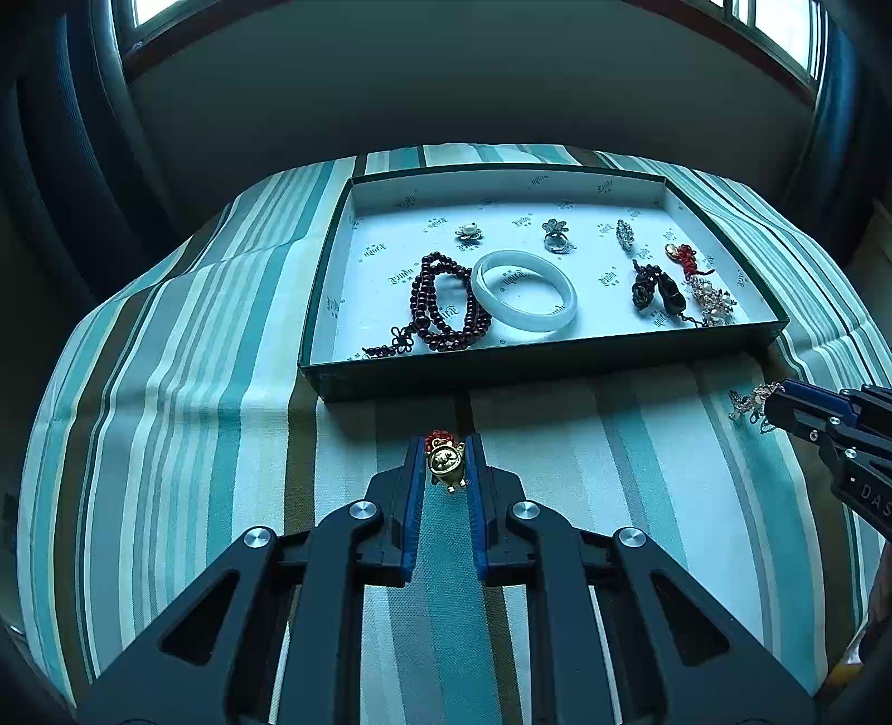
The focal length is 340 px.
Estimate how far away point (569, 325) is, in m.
0.204
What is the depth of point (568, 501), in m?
0.144
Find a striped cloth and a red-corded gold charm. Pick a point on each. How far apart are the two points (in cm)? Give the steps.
Striped cloth: at (181, 429), depth ≈ 17.2 cm
Red-corded gold charm: at (444, 454), depth ≈ 12.6 cm
Offset across the image ≈ 17.2 cm
Depth offset = 17.2 - 12.6 = 4.6 cm
Distance = sqrt(offset across the image^2 + depth offset^2) = sqrt(17.2^2 + 4.6^2) = 17.8 cm
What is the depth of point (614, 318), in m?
0.206
